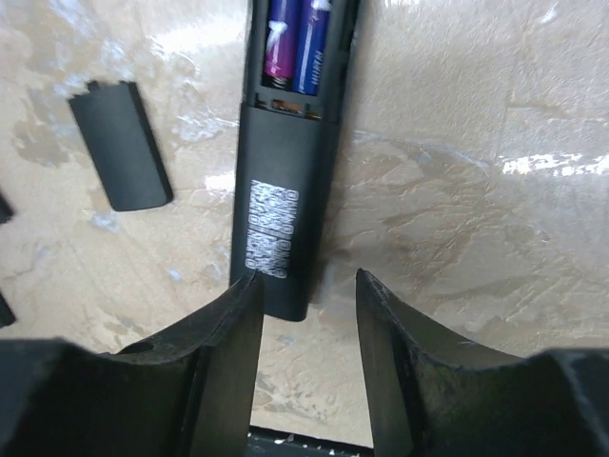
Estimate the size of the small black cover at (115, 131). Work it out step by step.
Actual size ≈ 5.9 cm
Endpoints: (98, 83), (143, 209)
Size in pixels = √((143 - 98)² + (209 - 83)²) = 134 px
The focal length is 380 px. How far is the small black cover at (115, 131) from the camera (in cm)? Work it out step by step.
Distance from the camera = focal length · actual size / size in pixels = 380 · 5.9 / 134 = 16.7 cm
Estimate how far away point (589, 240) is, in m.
0.130
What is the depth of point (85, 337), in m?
0.253
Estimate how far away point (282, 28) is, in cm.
12.2
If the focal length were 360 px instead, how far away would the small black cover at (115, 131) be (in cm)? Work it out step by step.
Distance from the camera = focal length · actual size / size in pixels = 360 · 5.9 / 134 = 15.9 cm
